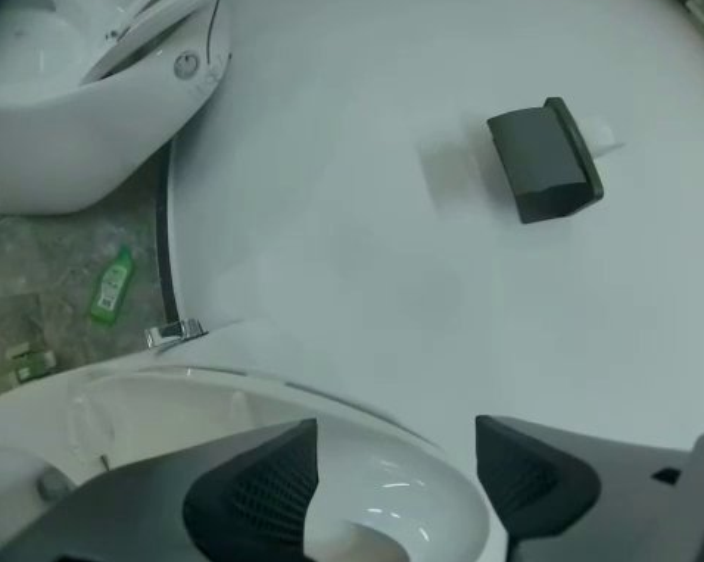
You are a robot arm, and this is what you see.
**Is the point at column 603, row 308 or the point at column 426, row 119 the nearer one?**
The point at column 603, row 308

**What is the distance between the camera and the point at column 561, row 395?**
0.272 m

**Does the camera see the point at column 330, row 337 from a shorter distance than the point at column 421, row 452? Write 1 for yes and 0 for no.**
0

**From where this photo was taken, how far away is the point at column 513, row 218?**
0.325 m

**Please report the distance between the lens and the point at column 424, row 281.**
0.380 m

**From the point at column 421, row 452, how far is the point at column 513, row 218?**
0.391 m

